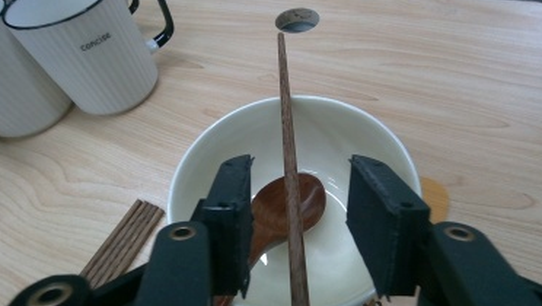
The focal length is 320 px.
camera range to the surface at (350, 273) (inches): 7
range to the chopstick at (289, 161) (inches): 6
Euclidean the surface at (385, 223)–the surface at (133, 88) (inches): 11
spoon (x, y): (274, 204)
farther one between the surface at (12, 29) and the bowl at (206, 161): surface at (12, 29)
